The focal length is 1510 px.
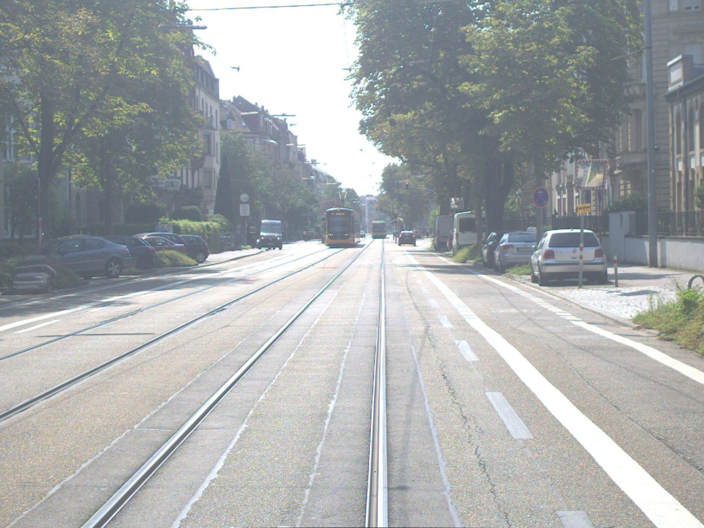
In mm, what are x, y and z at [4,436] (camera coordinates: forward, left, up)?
(11453, 2639, -1302)

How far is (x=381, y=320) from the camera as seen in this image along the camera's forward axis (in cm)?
2388

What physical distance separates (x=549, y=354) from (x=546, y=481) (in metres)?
8.56

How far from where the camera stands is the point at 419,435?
36.8 ft

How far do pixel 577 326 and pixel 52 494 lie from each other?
15.6 metres

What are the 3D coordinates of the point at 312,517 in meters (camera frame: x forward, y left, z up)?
(8.14, 0.21, -1.36)

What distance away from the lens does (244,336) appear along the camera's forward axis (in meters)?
20.8

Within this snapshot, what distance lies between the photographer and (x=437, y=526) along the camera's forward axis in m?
7.88

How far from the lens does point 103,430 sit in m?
11.5

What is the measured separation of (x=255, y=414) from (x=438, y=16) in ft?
153

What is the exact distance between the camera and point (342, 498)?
342 inches

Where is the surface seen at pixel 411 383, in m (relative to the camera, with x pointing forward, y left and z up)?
(14.76, -0.58, -1.17)

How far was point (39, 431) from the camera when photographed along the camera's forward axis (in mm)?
11577

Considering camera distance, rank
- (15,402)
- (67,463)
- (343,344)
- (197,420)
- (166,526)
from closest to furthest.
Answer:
(166,526) → (67,463) → (197,420) → (15,402) → (343,344)

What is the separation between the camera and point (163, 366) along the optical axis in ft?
54.7

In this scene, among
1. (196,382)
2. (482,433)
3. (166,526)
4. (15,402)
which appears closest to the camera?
(166,526)

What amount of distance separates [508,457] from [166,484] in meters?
2.38

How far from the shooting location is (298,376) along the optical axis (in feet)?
51.0

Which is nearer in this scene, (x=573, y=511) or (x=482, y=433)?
(x=573, y=511)

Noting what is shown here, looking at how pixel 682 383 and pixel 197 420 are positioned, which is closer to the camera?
pixel 197 420

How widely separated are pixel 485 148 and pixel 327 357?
4942cm

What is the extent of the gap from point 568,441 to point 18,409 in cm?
489

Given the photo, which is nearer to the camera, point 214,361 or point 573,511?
point 573,511
